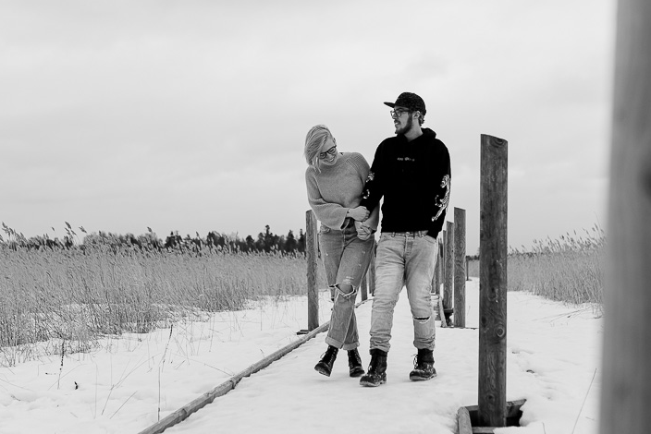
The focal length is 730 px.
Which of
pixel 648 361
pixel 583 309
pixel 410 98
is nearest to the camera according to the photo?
pixel 648 361

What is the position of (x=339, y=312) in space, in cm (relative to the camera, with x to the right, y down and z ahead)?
(11, 76, 589)

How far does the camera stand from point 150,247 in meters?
13.8

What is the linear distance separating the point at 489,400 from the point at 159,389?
249 centimetres

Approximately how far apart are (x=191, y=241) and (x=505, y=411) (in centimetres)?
1153

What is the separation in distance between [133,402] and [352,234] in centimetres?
209

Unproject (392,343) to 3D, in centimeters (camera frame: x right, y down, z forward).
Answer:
(78, 147, 856)

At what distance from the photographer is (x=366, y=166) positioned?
6.00 m

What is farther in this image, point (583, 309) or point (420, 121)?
point (583, 309)

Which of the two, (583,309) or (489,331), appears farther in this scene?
(583,309)

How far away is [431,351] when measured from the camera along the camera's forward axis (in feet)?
19.3

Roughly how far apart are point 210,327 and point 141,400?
182 inches

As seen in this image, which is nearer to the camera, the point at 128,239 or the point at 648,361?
the point at 648,361

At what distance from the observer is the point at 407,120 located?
559cm

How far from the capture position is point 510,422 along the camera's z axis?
183 inches

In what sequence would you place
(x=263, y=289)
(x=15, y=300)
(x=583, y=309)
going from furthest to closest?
1. (x=263, y=289)
2. (x=583, y=309)
3. (x=15, y=300)

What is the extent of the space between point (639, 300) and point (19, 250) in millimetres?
10695

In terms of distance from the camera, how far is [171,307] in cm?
1130

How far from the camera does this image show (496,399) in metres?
4.49

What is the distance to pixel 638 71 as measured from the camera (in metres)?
1.29

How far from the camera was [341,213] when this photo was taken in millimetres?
5732

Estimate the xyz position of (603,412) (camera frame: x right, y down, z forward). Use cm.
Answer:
(52, 37, 139)

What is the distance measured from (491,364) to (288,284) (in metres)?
13.8
